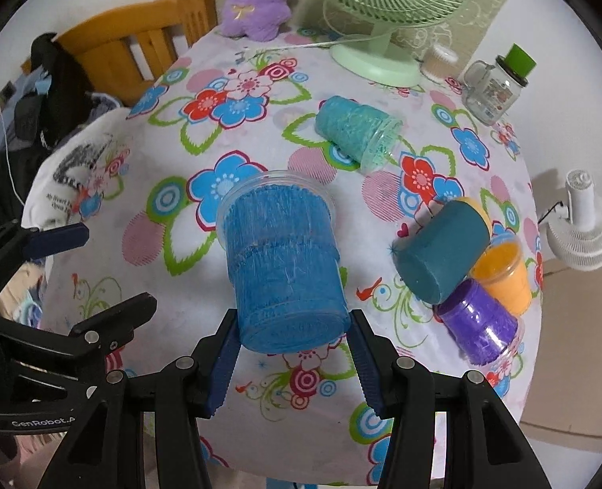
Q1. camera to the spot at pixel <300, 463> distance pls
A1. The depth is 16.9 cm.

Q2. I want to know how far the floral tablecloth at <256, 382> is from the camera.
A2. The camera is 19.3 cm from the floral tablecloth at <256, 382>.

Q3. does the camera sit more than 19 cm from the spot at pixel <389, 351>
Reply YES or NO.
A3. NO

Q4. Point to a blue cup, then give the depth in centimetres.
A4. <281, 267>, 10.0 cm

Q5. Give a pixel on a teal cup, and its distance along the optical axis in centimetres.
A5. <357, 134>, 21.7 cm

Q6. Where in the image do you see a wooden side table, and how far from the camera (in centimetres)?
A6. I can't answer that: there isn't a wooden side table in the photo.

